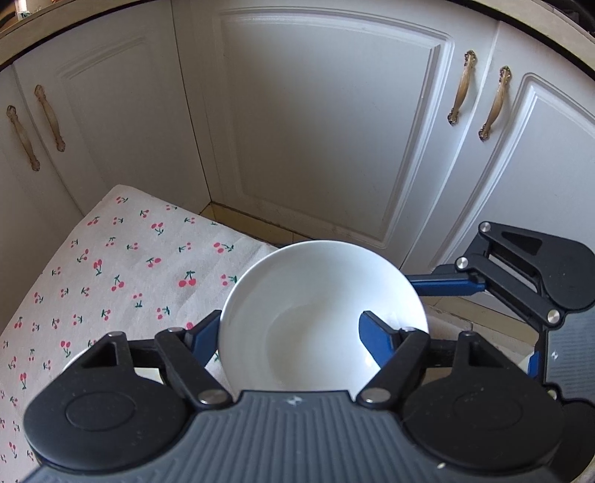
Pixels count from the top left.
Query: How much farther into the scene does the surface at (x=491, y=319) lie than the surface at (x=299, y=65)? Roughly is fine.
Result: 257 millimetres
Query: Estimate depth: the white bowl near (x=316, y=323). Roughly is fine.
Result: 161 millimetres
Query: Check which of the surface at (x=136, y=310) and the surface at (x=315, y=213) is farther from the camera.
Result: the surface at (x=315, y=213)
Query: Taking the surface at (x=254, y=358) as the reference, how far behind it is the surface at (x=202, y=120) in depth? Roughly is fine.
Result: 512 millimetres
